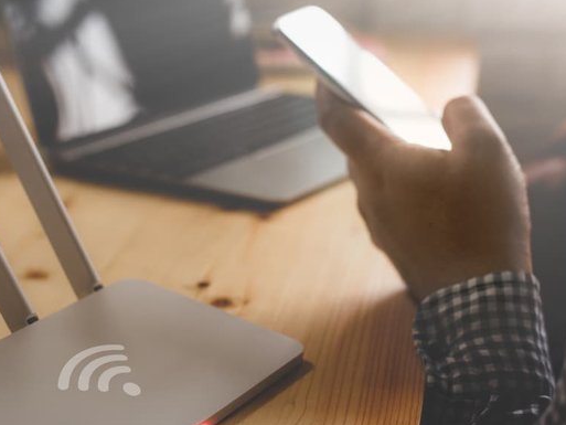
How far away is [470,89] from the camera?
1034 mm

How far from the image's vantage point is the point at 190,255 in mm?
657

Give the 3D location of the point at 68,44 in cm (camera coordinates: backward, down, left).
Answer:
(-83, -18, 23)

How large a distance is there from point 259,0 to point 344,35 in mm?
1012

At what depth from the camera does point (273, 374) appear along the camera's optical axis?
18.3 inches

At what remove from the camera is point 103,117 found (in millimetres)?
868

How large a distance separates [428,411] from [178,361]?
172 millimetres

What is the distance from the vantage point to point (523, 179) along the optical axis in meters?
0.57

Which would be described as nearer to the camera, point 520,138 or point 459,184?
point 459,184

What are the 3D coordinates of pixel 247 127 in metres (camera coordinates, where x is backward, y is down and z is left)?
(-0.91, -0.10, 0.04)

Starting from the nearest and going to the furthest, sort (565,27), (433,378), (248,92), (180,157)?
(433,378) < (180,157) < (248,92) < (565,27)

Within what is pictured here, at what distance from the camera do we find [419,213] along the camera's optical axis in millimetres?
561

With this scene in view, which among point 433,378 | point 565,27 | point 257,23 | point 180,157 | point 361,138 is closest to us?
point 433,378

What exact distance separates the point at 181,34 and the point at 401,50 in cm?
48

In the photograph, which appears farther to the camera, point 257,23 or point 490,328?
point 257,23

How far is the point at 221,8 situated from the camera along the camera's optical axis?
1.01m

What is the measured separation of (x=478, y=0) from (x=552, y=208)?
731mm

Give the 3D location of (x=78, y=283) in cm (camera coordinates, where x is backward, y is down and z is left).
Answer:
(-55, 5, 15)

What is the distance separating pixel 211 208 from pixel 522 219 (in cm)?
32

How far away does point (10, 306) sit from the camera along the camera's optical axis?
1.65ft

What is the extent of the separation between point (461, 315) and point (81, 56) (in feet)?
1.75

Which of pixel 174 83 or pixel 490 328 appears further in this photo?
pixel 174 83

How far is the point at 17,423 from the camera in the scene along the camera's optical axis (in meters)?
0.41
